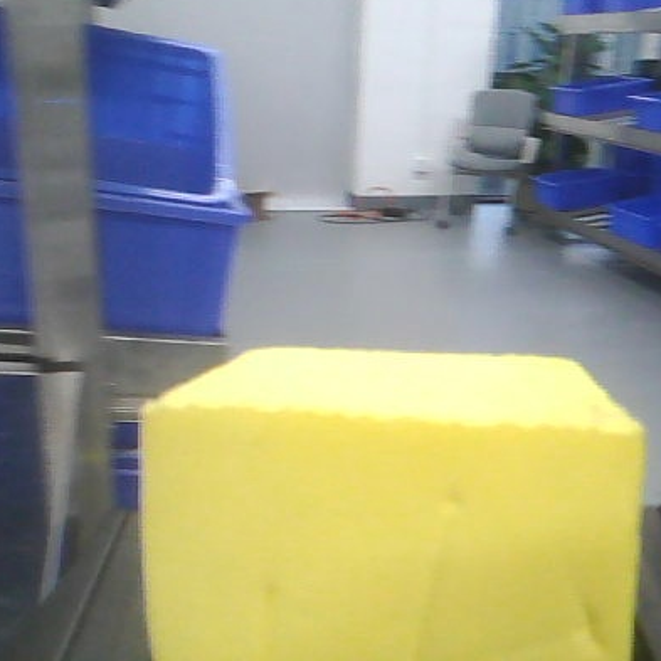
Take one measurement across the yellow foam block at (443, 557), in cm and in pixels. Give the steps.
Actual span: about 4.8 cm
Edges: (143, 557), (639, 557)
Span in pixels = 639 - 143 = 496 px
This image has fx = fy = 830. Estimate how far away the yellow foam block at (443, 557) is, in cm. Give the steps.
Depth = focal length * actual span / span in pixels = 830 * 4.8 / 496 = 8.0 cm
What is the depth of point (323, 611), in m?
0.080
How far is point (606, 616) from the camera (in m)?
0.082
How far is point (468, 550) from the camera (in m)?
0.079
